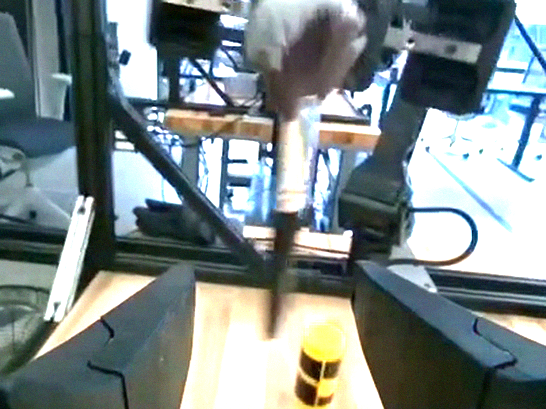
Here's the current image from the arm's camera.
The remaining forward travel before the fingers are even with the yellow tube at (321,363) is 18 centimetres.
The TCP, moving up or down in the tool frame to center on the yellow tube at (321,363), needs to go 17 centimetres down.
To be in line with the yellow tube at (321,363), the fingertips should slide 5 centimetres to the right.
